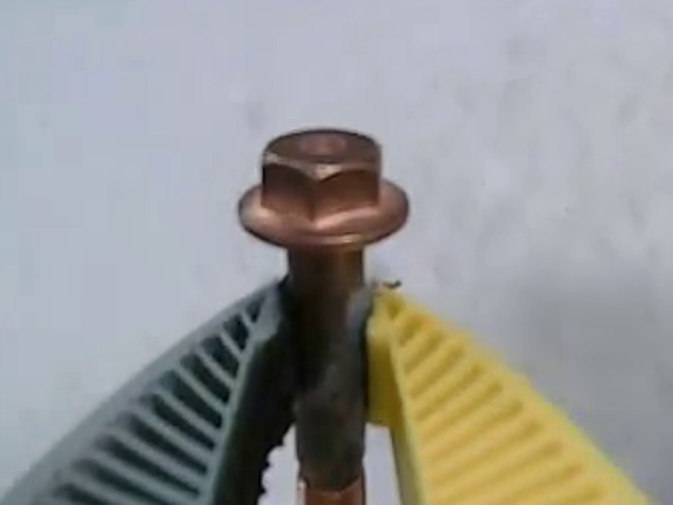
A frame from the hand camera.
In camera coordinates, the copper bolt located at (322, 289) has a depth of 11.9 cm.
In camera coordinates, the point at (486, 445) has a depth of 9.9 cm.
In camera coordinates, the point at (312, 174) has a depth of 11.2 cm.
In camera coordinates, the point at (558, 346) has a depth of 30.2 cm.
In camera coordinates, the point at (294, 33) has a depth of 37.6 cm.
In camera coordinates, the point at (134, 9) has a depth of 40.4 cm.
